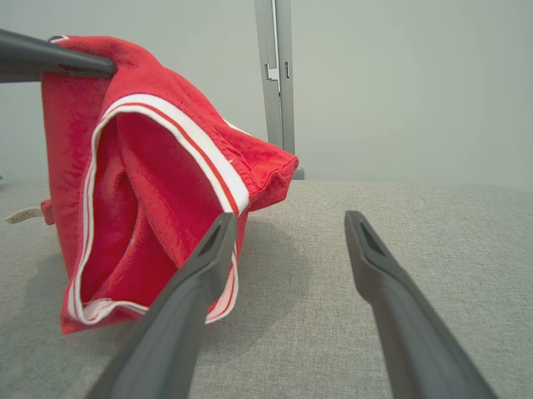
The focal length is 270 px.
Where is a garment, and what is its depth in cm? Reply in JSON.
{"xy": [158, 167], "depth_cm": 15.3}
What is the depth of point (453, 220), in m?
0.309
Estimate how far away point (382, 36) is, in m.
0.571
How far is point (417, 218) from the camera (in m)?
0.314
